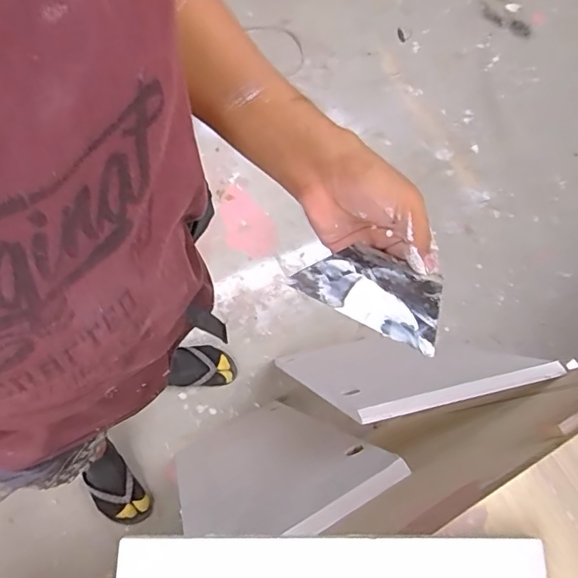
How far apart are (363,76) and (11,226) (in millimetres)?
1685

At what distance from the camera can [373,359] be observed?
4.761 ft

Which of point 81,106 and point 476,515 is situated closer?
point 81,106

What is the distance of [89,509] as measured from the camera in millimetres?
1210

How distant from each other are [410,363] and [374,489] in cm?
84.5

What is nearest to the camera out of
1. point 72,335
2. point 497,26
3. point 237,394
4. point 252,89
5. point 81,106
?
point 81,106

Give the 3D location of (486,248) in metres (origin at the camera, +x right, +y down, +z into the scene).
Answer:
(0.585, -0.119, 1.536)

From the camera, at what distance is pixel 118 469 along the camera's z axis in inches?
47.70

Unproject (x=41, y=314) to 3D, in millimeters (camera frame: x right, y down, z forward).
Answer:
(-129, 13, 262)

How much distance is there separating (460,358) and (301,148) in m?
1.132

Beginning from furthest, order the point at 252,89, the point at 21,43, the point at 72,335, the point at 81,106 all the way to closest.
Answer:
the point at 252,89 > the point at 72,335 > the point at 81,106 > the point at 21,43

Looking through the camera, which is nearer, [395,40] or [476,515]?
[476,515]

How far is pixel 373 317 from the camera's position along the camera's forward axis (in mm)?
348

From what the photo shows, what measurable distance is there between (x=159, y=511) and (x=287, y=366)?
482 mm

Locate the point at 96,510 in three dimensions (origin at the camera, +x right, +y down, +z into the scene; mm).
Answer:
(-460, 529, 1212)

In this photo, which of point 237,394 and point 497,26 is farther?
point 497,26

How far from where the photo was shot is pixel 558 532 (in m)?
0.406

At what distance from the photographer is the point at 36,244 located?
0.784 feet

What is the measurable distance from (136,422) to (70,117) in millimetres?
1158

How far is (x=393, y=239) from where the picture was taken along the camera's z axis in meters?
0.420

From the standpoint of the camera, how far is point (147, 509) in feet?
4.039

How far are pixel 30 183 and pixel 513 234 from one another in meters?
1.558

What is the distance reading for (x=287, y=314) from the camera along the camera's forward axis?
4.764 feet
